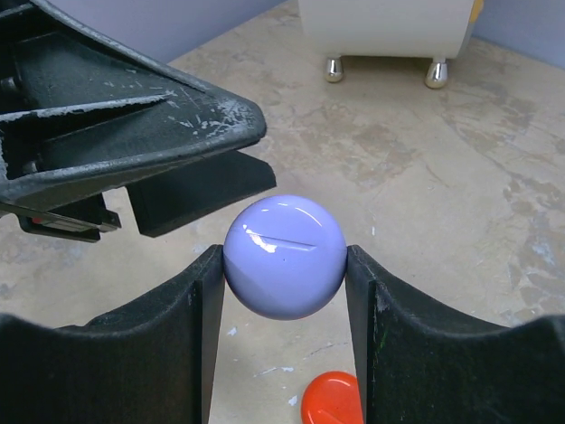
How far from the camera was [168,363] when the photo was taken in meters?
0.08

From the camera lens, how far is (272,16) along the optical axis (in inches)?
23.18

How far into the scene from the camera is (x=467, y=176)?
343 millimetres

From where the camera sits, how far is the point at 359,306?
0.12m

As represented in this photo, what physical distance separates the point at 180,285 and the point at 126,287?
0.26 meters

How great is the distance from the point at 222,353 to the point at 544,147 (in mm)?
366

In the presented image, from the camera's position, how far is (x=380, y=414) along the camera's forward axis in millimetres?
93

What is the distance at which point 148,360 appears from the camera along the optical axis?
0.07 metres

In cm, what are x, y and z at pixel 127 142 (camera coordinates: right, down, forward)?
(-5.0, -2.3, 11.6)

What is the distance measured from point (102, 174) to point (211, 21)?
570 millimetres

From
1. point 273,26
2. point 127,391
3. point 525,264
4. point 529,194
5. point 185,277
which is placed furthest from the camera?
point 273,26

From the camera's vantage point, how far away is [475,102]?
1.317ft

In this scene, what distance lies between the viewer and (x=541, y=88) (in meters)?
0.40

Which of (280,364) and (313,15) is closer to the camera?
(280,364)

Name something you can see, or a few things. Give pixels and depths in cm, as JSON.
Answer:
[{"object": "round case", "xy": [283, 256], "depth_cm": 13.0}]

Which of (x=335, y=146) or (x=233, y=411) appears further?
(x=335, y=146)

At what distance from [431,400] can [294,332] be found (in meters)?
0.23

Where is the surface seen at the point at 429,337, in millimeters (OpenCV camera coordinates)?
(25, 22, 60)
